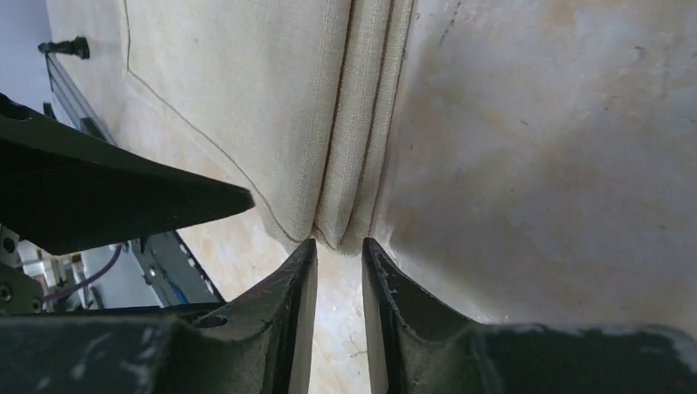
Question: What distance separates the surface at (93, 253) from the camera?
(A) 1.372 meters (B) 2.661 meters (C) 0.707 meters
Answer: C

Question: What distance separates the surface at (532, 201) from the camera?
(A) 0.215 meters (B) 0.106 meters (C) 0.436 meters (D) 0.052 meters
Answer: B

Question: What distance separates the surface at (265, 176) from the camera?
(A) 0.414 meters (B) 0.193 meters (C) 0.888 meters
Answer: B

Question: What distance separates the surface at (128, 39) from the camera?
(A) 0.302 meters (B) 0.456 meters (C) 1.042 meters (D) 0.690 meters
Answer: A

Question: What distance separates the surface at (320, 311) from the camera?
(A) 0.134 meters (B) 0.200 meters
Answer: B

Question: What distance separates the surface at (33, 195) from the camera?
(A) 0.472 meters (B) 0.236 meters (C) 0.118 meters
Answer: C

